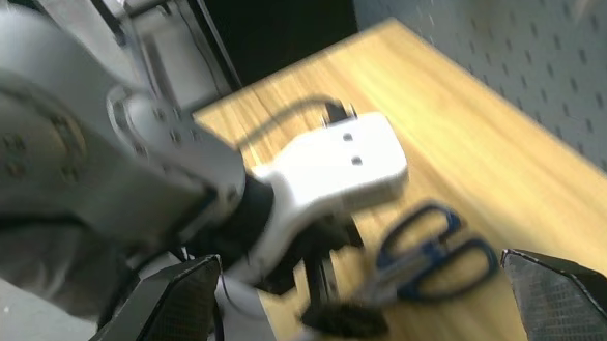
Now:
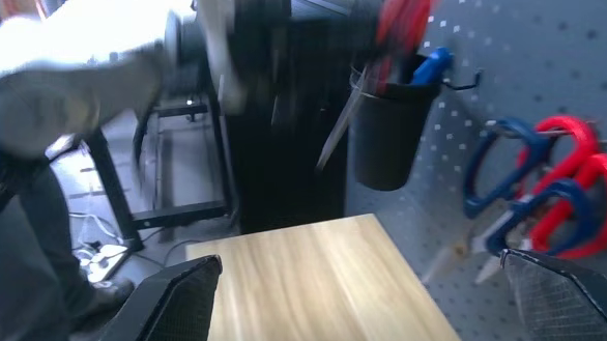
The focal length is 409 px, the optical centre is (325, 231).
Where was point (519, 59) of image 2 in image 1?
out of view
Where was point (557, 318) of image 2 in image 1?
on the gripper
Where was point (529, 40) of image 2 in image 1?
out of view
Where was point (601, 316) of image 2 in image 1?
on the gripper
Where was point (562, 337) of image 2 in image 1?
on the gripper
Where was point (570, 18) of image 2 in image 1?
out of view
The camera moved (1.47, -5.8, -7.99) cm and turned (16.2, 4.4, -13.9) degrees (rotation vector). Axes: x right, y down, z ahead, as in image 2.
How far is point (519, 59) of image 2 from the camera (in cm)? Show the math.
Same point in image 1: out of view, so can't triangulate
Estimated depth ~ 27.7 cm
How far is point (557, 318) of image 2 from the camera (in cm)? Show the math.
Same point in image 1: it moves with the camera, so can't triangulate
Estimated depth ~ 8.2 cm
